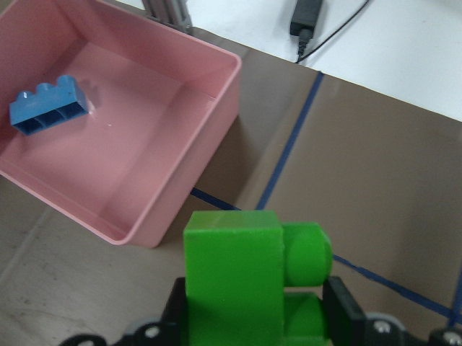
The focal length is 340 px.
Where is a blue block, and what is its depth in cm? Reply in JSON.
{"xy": [55, 104], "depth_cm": 44.0}
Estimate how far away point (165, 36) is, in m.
0.415
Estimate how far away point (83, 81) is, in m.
0.504
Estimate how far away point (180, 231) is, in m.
0.409
